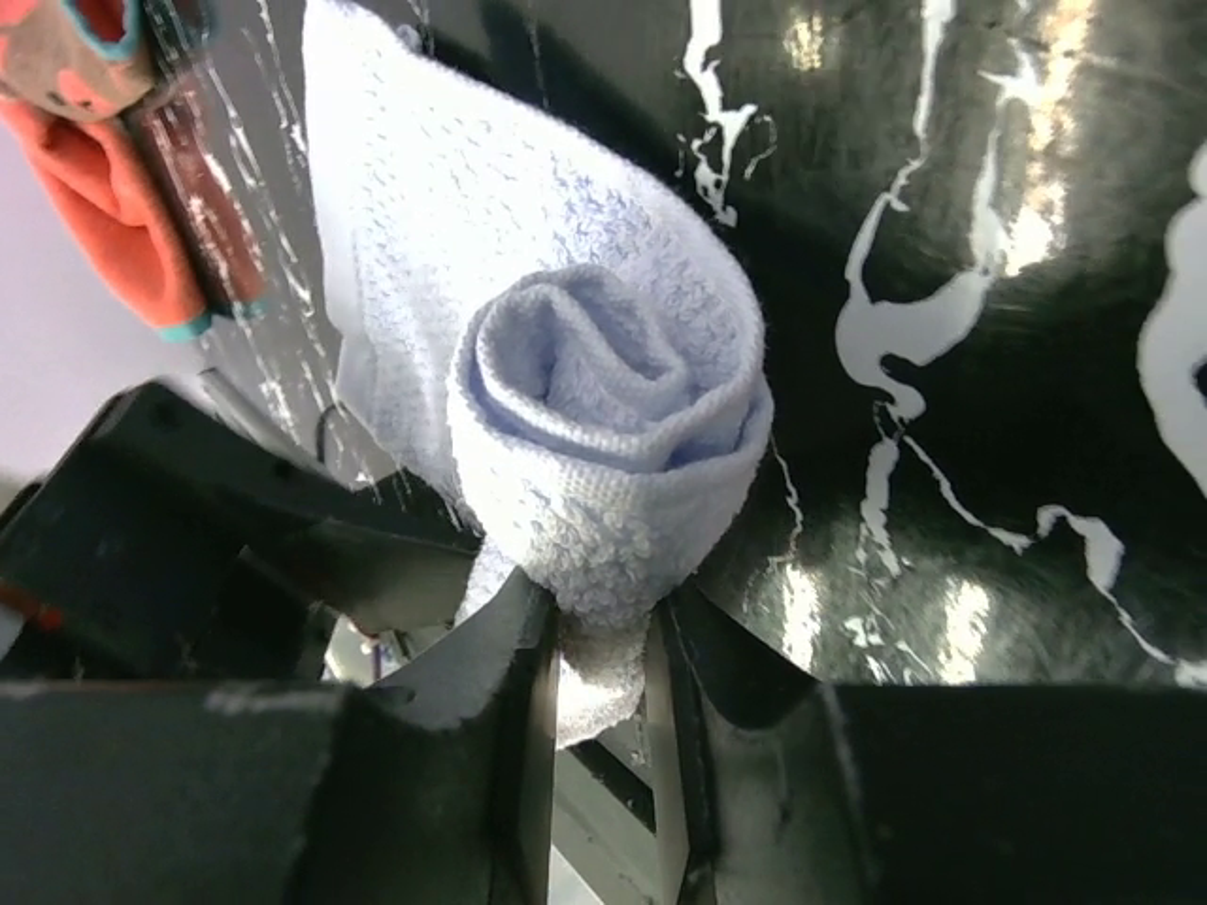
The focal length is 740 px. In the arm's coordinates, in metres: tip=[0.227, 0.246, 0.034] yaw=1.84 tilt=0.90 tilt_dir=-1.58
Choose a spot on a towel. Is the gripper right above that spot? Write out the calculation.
Towel: at (551, 357)
Where the gripper would land: (691, 503)
Error right in the picture ≈ -0.001 m
Error up in the picture ≈ 0.049 m
Picture right, in the arm's axes = (cos(yaw), sin(yaw)) = (cos(1.84), sin(1.84)) = (-0.266, 0.964)
Picture up, in the arm's axes = (-sin(yaw), cos(yaw)) = (-0.964, -0.266)
Move = error right * picture right + error up * picture up = -0.001 * (-0.266, 0.964) + 0.049 * (-0.964, -0.266) = (-0.047, -0.014) m
Target = tip + move = (0.227, 0.246) + (-0.047, -0.014) = (0.180, 0.232) m
Length of the move = sqrt((-0.047)^2 + (-0.014)^2) = 0.049 m
Lined up (within 0.02 m)? 0.049 >= 0.02, so no
